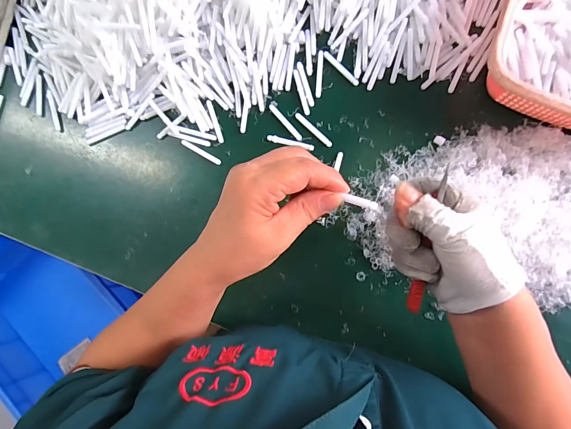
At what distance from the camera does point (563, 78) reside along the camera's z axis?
0.346 m

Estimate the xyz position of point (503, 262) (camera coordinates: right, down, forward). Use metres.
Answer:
(0.161, 0.035, 0.237)

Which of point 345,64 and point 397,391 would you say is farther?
point 345,64

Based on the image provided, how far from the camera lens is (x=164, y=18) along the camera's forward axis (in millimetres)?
416

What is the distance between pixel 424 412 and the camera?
22.3 centimetres

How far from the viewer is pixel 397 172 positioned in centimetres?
38.3

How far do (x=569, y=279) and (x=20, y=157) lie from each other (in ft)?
2.262

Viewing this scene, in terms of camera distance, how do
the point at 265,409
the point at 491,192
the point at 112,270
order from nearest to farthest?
the point at 265,409 < the point at 491,192 < the point at 112,270

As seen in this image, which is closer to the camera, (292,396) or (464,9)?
(292,396)

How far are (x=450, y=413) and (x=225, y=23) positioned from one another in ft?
1.538

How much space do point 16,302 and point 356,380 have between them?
0.934m

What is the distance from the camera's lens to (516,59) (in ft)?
1.182

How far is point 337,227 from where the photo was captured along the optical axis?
0.392m

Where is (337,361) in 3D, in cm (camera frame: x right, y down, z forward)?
(4.1, 11.6, 25.5)

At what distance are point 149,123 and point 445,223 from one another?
384 millimetres

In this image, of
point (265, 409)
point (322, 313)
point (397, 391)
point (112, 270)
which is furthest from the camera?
point (112, 270)

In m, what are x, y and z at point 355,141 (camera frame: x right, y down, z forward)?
(0.086, -0.089, 0.403)

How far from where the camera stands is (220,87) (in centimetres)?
43.0

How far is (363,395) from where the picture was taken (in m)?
0.210

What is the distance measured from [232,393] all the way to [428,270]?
0.564 ft

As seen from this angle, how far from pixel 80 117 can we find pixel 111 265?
0.203 meters

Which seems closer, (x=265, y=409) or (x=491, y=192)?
(x=265, y=409)

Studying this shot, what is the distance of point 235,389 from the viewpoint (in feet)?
0.709
